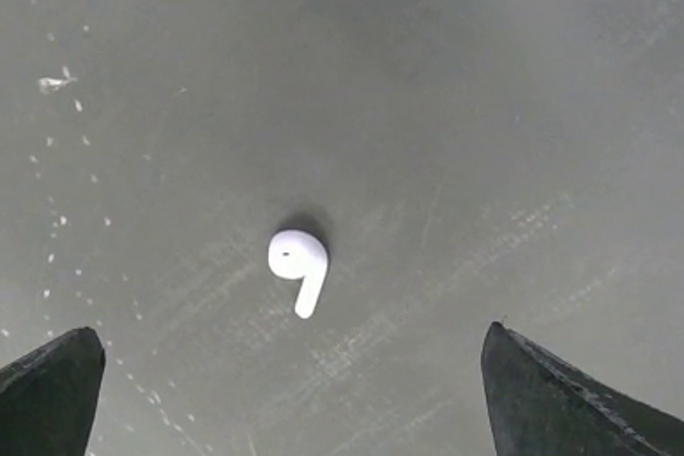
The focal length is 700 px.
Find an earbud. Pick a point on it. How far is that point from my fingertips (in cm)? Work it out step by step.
Where the fingertips would meet: at (291, 342), depth ≈ 14.9 cm
Earbud: at (299, 258), depth ≈ 21.5 cm
Forward = object depth - fingertip depth = 21.5 - 14.9 = 6.6 cm
Right of the fingertips ≈ 0.1 cm
Down from the fingertips ≈ -1.7 cm
Straight-line distance = √(forward² + right² + down²) = √(6.6² + 0.1² + (-1.7)²) = 6.8 cm
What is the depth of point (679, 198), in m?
0.188
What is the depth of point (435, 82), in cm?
19.2
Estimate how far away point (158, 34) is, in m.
0.207
